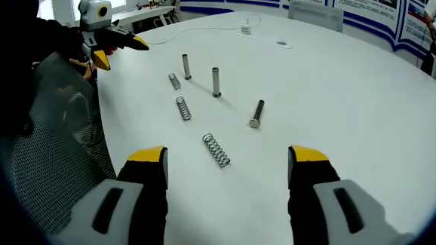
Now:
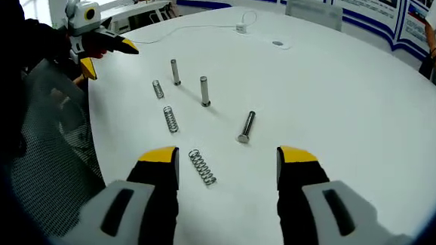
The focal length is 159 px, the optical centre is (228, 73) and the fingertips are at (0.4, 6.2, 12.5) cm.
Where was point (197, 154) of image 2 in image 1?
[211, 138]
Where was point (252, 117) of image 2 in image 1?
[262, 105]
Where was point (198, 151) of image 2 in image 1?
[211, 134]
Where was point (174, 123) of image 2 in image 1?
[187, 112]
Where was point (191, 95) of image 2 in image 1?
[201, 87]
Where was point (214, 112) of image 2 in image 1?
[225, 102]
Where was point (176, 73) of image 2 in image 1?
[187, 68]
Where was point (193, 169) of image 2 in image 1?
[207, 152]
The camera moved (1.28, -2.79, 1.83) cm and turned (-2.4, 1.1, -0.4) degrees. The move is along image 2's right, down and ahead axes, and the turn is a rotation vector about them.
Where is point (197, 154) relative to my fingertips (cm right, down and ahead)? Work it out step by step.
Match in image 1: (211, 138)
Lens distortion: too large to triangulate
Depth ≈ 19.3 cm
Right of the camera ≈ -4.2 cm
Down from the camera ≈ 11.1 cm
Offset = (right, down, depth) - fingertips = (-4.2, 11.1, 19.3) - (0.4, 6.2, 12.5) = (-4.6, 4.9, 6.8) cm
Would the fingertips close on that exact spot? no
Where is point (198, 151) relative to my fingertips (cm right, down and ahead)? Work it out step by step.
Match in image 1: (211, 134)
Lens distortion: too large to triangulate
Depth ≈ 19.9 cm
Right of the camera ≈ -4.2 cm
Down from the camera ≈ 10.8 cm
Offset = (right, down, depth) - fingertips = (-4.2, 10.8, 19.9) - (0.4, 6.2, 12.5) = (-4.6, 4.6, 7.4) cm
Would the fingertips close on that exact spot? no
